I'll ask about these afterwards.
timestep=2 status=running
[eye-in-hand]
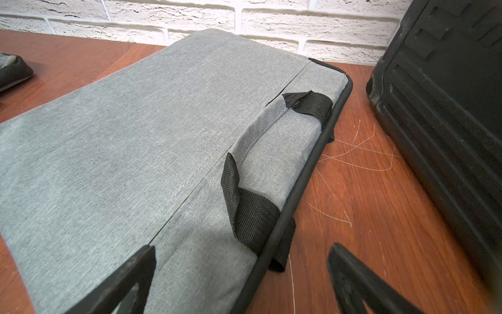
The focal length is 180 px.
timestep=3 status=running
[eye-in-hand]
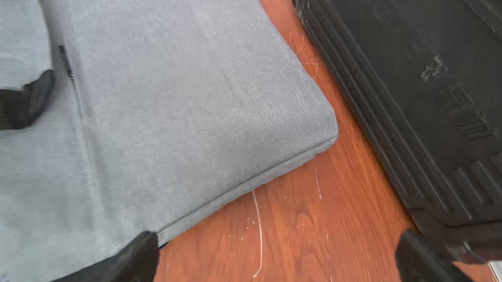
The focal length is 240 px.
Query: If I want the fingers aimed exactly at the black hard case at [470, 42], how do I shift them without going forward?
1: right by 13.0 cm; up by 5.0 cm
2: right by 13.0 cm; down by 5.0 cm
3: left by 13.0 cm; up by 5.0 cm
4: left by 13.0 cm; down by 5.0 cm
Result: 1
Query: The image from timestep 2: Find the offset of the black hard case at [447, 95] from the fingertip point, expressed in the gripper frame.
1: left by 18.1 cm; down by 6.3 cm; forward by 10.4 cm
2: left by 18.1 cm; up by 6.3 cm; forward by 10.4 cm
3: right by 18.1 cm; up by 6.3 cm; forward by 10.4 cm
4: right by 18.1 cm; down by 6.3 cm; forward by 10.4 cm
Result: 3
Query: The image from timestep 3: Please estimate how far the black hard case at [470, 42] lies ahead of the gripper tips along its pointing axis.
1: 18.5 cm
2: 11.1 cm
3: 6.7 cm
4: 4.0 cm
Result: 2
